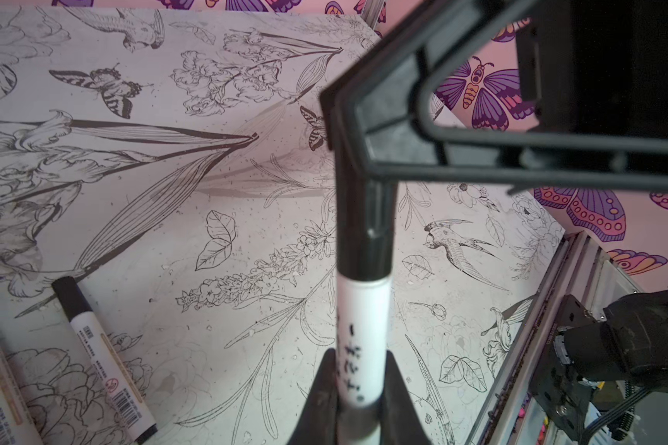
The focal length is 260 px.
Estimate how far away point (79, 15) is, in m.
0.356
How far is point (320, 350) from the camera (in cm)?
26.4
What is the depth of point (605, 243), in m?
0.553
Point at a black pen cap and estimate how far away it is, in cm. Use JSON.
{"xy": [73, 302], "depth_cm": 20.5}
